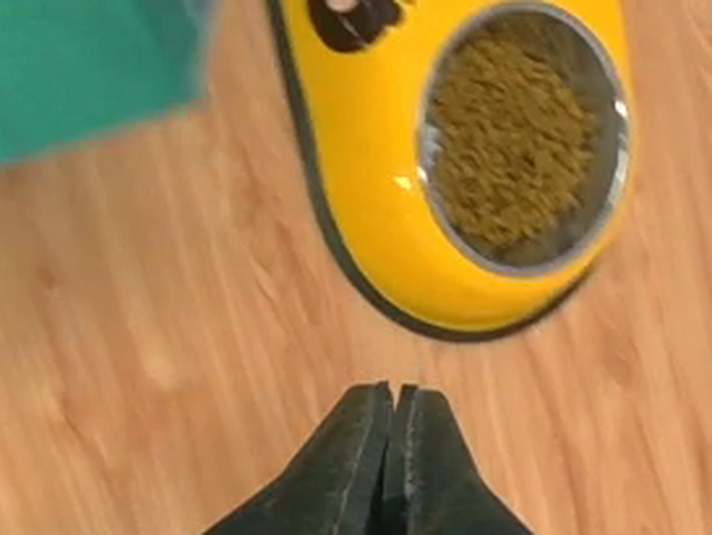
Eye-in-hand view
Which has the larger depth value, pixel (632,340) or pixel (157,426)?
pixel (632,340)
What's the range from the camera to pixel (272,165)? Round it.
around 54 cm
Please tell me whether pixel (700,290) or pixel (548,173) is farther from the camera.
pixel (700,290)
What depth does the camera see pixel (37,418) at? Round it.
around 49 cm
How much distance separates the camera from pixel (395,353)? Round it.
around 59 cm
